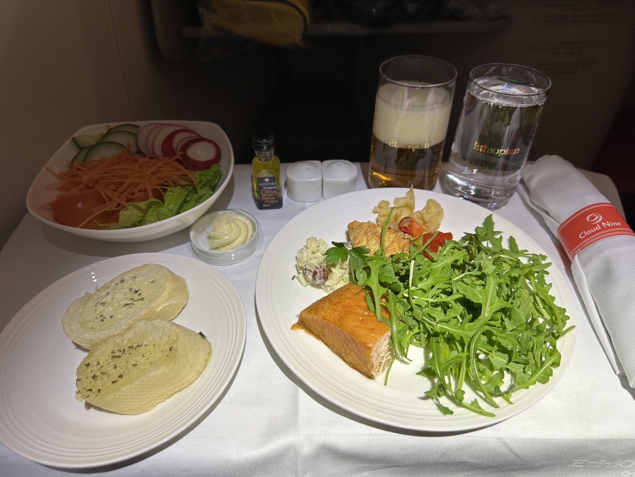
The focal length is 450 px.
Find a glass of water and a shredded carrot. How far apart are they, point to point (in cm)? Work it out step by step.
Glass of water: pixel (495, 131), depth ≈ 36.4 cm
Shredded carrot: pixel (122, 178), depth ≈ 37.7 cm
Offset in the image plane ≈ 30.6 cm
Depth offset = 37.7 − 36.4 = 1.3 cm
Straight-line distance = √(offset in the image plane² + depth offset²) = √(30.6² + 1.3²) = 30.6 cm
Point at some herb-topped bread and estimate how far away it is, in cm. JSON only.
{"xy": [142, 366], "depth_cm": 26.6}
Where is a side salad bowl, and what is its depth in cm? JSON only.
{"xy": [139, 232], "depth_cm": 33.8}
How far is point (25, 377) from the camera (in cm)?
28.1
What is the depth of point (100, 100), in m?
0.500
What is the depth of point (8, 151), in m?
0.387
